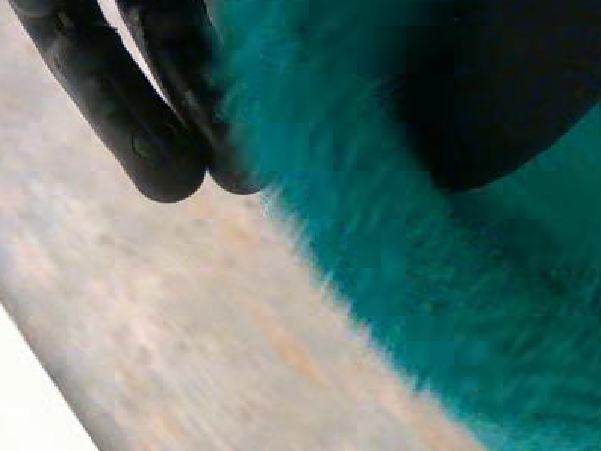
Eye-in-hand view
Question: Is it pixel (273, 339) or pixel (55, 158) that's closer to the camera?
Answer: Pixel (273, 339)

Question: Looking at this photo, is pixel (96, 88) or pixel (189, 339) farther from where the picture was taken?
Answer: Pixel (189, 339)

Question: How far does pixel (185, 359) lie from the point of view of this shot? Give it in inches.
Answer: 24.0 in

